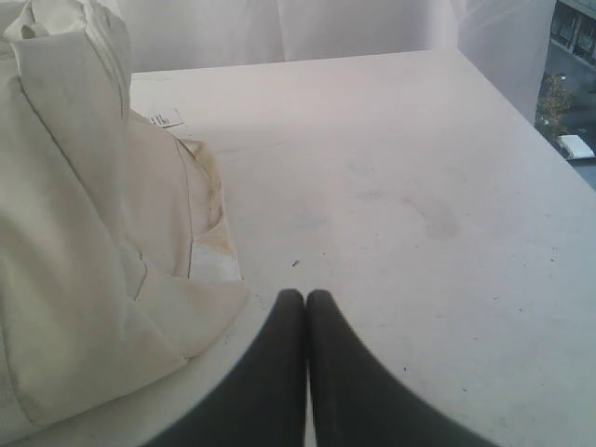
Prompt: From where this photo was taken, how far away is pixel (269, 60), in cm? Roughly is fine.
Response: About 74 centimeters from the camera.

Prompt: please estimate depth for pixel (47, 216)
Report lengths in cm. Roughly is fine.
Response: Maybe 21 centimeters.

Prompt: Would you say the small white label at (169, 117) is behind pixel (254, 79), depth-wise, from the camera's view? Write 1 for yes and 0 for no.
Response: 0

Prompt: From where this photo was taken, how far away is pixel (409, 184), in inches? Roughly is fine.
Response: 17 inches, roughly.

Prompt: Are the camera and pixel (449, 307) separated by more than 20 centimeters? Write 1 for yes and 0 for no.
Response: 1

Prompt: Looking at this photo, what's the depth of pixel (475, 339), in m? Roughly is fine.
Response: Maybe 0.29 meters.

